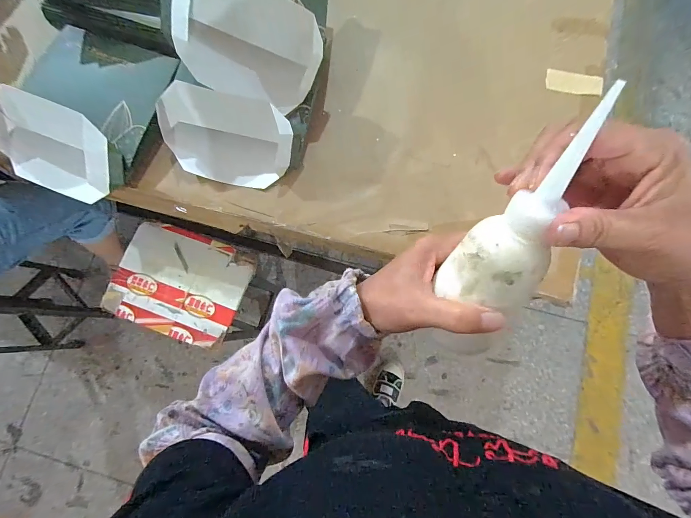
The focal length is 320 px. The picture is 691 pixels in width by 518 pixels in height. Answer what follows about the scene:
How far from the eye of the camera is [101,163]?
583 mm

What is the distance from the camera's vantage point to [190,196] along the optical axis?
636 millimetres

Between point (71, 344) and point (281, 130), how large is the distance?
4.490 feet

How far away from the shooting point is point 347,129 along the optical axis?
26.19 inches

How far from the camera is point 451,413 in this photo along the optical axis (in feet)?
3.981

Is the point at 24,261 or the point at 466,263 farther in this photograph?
the point at 24,261

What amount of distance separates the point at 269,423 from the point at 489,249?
22.2 centimetres

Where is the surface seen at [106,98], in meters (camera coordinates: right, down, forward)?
(-0.444, -0.298, 0.595)

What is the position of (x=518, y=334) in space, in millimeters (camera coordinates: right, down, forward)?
(688, 302, 1276)

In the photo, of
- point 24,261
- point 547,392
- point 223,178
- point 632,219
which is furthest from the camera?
point 547,392

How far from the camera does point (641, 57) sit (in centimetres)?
153.3

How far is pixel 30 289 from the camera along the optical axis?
3.780 ft

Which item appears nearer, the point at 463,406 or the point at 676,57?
the point at 463,406

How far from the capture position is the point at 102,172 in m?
0.588

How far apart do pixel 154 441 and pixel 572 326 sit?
1.444m

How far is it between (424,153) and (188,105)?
0.449 metres

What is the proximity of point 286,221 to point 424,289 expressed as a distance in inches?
16.97

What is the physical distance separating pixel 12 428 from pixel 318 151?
1.691 metres

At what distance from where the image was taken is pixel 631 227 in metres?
0.163

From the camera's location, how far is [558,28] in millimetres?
678

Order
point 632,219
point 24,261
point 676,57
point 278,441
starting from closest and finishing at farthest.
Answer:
point 632,219, point 278,441, point 24,261, point 676,57

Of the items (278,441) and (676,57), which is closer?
(278,441)

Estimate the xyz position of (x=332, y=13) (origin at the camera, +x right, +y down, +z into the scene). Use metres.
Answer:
(-0.028, -0.539, 0.702)
